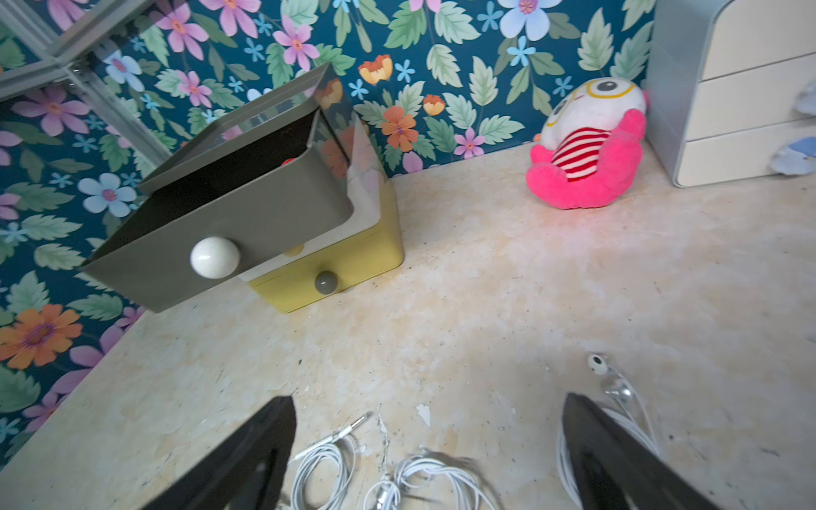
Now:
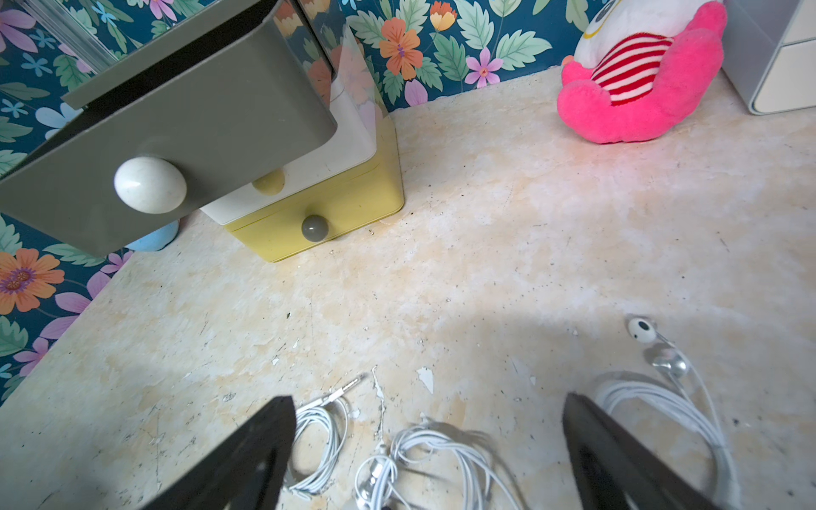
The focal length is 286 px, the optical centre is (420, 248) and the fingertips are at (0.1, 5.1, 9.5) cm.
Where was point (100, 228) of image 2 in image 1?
[167, 290]
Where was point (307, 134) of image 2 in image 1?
[332, 217]
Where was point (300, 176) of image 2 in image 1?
[316, 240]
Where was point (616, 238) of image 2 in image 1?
[578, 288]
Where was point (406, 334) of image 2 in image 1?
[406, 375]
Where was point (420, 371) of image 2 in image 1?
[419, 407]
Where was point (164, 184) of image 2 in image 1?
[226, 256]
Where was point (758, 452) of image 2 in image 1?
[687, 460]
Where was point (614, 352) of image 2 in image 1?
[577, 384]
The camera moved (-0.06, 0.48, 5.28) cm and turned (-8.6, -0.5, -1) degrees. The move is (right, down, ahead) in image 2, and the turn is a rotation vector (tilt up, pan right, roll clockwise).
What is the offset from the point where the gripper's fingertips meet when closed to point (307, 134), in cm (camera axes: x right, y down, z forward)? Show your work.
In image 1: (332, 217)
Lens distortion: small, but non-square pixels can throw off triangulation
Estimated depth: about 16.8 cm
Right of the camera: about -6.7 cm
Down from the camera: about -6.3 cm
Offset = (right, down, depth) - fingertips = (-6.7, -6.3, 16.8) - (0.1, 5.1, 9.5) = (-6.8, -11.4, 7.3) cm
Between the fingers? no
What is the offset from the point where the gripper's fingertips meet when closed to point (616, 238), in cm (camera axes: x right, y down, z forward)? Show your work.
In image 1: (578, 288)
Lens distortion: small
Without the rotation = (578, 288) rotated by (8.6, 0.5, 1) degrees = (579, 248)
Parallax in x = 579 - 616 = -37 px
Pixels from centre = 579 - 420 = 159 px
Depth = (focal length * move right - pixels from centre * move ahead) / parallax = (286 * (-0.06) - 159 * 5.28) / (-37) = (-17.16 - 839.52) / (-37) = -856.68 / (-37) = 23.2 cm
Right of the camera = (x - centre x) * depth / focal length = (616 - 420) * 23.2 / 286 = 15.9 cm
Down from the camera = (y - centre y) * depth / focal length = (238 - 248) * 23.2 / 286 = -0.8 cm
Offset = (right, down, depth) - fingertips = (15.9, -0.8, 23.2) - (0.1, 5.1, 9.5) = (15.8, -5.9, 13.7) cm
Between the fingers? no
